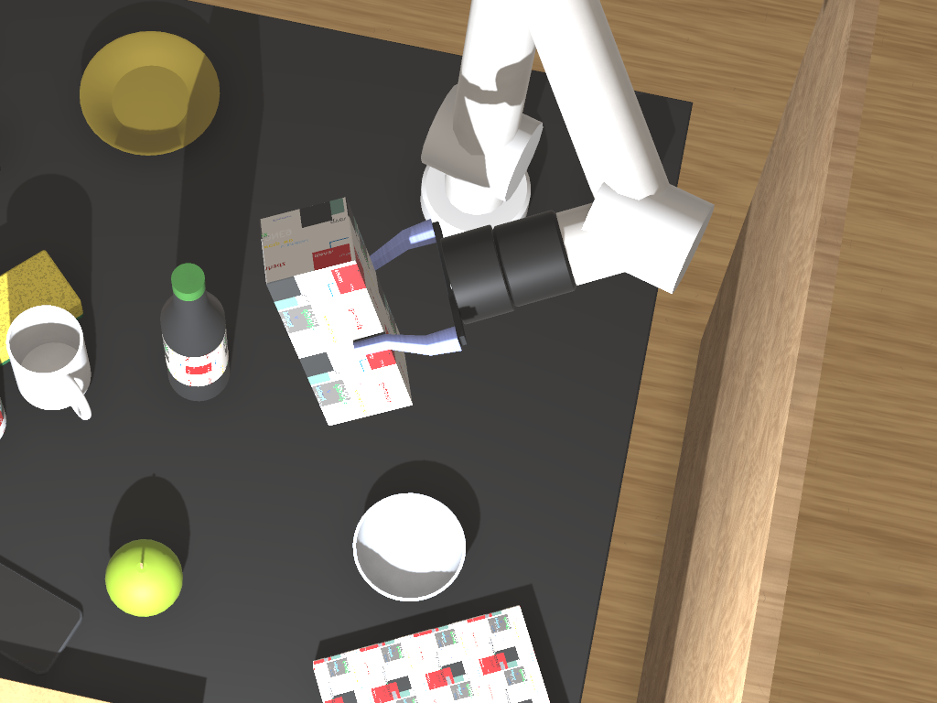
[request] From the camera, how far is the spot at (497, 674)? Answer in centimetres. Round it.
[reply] 243 cm.
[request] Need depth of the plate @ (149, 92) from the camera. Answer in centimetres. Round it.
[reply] 266 cm.
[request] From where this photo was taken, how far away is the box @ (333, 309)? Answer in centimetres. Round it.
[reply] 218 cm.
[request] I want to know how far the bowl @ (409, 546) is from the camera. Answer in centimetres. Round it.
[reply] 249 cm.
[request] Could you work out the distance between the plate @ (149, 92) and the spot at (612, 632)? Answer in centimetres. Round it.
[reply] 91 cm.
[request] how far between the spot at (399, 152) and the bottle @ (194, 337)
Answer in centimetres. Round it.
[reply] 36 cm.
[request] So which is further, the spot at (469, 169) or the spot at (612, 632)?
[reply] The spot at (612, 632).
